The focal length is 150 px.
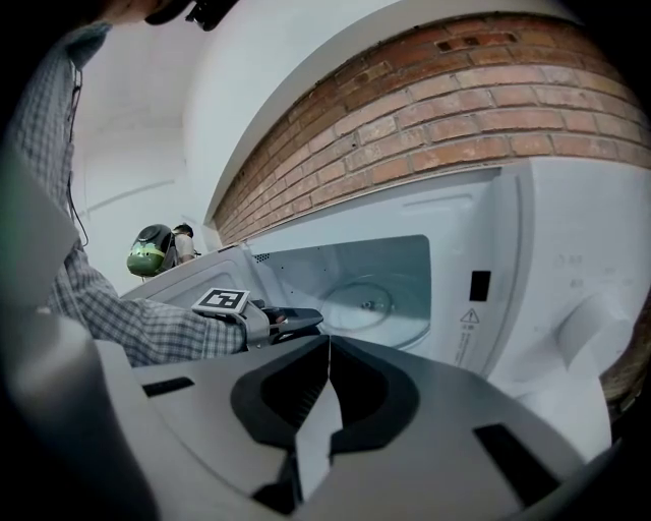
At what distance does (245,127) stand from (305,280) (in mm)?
636

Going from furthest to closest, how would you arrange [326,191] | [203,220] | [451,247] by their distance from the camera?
[203,220], [326,191], [451,247]

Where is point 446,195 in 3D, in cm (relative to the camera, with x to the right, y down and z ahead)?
(6.1, -3.3, 6.5)

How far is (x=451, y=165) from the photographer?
0.256 meters

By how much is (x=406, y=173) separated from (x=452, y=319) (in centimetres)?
37.0

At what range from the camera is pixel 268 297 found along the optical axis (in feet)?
0.996

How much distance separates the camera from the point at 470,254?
0.065m

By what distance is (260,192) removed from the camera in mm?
789

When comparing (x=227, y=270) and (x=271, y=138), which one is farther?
(x=271, y=138)

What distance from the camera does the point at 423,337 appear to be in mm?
196

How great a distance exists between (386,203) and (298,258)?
305mm

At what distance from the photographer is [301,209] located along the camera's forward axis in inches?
24.72

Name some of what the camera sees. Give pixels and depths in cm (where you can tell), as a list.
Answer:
- open door [187, 274]: 19.5 cm
- knob [584, 327]
- clear glass turntable plate [371, 300]

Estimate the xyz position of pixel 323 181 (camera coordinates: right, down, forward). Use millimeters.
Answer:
(-11, -269, 502)

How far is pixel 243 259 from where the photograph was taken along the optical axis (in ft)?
0.867

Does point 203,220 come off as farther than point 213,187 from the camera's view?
Yes

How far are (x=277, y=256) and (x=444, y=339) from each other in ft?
1.001

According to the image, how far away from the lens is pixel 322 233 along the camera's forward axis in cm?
13.1
